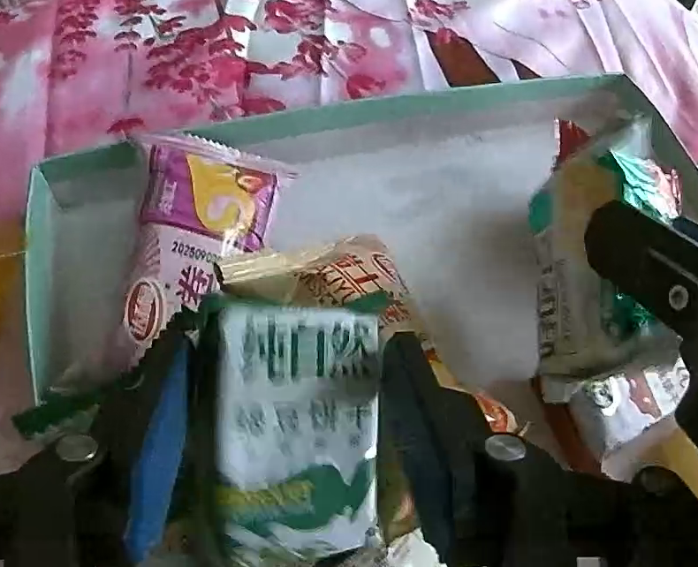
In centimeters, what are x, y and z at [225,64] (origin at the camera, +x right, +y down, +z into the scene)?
(-5.9, -10.6, 24.3)

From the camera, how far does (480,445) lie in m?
0.086

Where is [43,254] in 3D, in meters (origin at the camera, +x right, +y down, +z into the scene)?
(-0.109, -0.008, 0.174)

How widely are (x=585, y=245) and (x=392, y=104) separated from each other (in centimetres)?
11.8

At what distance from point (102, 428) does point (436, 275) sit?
0.496 feet

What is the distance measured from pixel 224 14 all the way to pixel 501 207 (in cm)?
17.5

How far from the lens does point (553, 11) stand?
1.038 feet

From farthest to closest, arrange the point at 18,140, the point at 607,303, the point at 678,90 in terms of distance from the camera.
the point at 678,90 > the point at 18,140 > the point at 607,303

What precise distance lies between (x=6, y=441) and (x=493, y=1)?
0.354m

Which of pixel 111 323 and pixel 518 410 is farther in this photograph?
pixel 518 410

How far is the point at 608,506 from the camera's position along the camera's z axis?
7.5 cm

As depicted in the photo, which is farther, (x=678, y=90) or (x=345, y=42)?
(x=678, y=90)

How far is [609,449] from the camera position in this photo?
6.55 inches

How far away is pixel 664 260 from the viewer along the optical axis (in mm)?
103

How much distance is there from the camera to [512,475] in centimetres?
7.9

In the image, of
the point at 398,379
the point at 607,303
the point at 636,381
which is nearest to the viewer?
the point at 398,379

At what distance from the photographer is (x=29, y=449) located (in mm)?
160

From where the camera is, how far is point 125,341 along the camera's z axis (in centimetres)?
14.5

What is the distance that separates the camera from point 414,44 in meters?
0.275

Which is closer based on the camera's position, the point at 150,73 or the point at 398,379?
the point at 398,379

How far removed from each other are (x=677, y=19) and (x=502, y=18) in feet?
0.612

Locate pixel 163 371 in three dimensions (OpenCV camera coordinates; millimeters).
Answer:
(-36, 18, 103)

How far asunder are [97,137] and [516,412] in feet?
0.680
